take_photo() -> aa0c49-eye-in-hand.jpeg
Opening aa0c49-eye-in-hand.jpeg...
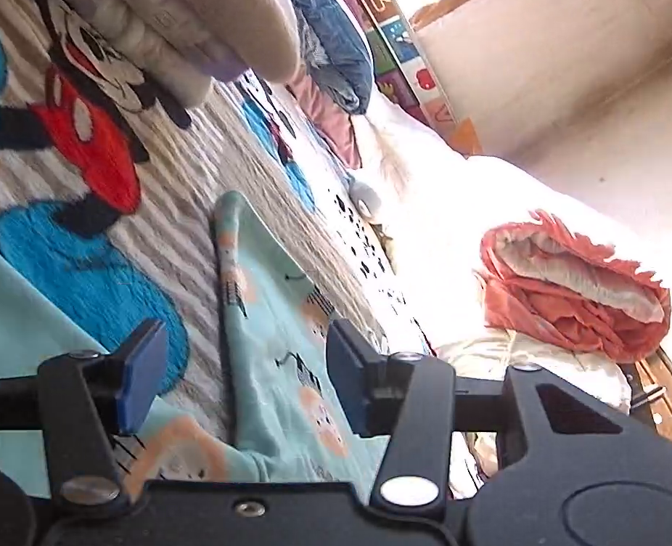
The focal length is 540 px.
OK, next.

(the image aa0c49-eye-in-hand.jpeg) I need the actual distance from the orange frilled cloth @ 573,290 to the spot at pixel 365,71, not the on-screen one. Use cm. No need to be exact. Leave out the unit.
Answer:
77
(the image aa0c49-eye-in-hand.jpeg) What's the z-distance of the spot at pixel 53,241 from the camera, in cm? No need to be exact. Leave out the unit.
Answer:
20
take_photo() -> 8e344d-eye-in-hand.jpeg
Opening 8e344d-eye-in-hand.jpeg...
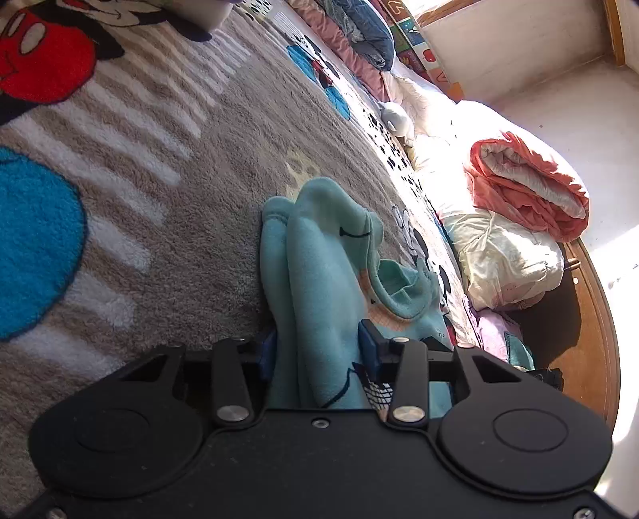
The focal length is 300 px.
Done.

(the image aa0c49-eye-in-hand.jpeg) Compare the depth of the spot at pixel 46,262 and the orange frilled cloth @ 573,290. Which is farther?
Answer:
orange frilled cloth @ 573,290
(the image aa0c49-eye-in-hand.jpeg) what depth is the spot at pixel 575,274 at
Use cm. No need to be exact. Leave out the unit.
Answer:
114
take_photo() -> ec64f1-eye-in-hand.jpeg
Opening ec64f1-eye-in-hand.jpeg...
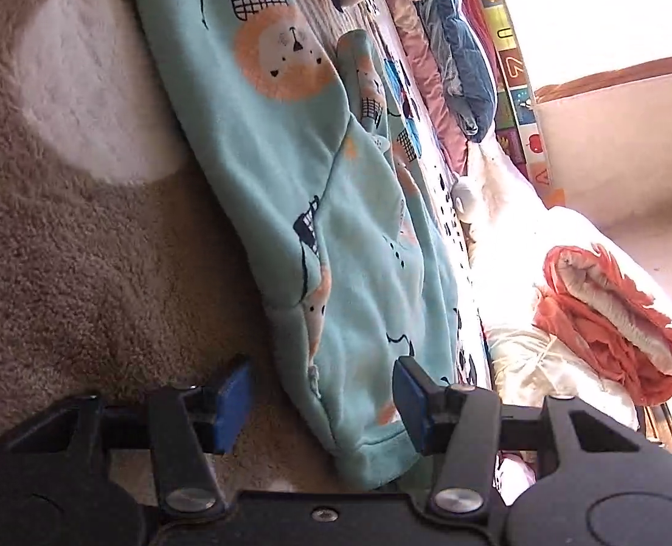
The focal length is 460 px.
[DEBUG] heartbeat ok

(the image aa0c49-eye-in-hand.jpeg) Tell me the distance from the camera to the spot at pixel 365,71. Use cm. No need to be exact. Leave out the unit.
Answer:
137
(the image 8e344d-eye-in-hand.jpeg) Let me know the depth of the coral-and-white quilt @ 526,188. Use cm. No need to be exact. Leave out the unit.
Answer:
78
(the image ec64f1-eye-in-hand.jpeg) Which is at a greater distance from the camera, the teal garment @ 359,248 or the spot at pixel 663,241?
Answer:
spot at pixel 663,241
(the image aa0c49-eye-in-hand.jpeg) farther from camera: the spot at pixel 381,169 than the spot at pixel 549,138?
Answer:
nope
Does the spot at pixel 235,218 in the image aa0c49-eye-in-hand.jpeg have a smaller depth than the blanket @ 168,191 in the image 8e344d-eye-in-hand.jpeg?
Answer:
nope
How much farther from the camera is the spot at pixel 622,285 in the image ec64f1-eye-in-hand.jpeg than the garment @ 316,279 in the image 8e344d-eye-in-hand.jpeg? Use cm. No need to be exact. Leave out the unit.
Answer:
85
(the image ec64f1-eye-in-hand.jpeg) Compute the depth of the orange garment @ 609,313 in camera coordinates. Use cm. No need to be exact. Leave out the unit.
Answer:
100
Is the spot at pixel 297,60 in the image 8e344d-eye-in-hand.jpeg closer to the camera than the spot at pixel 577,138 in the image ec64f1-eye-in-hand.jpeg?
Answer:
yep
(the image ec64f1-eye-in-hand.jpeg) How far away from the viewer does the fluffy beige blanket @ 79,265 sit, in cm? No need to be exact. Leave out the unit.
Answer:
10
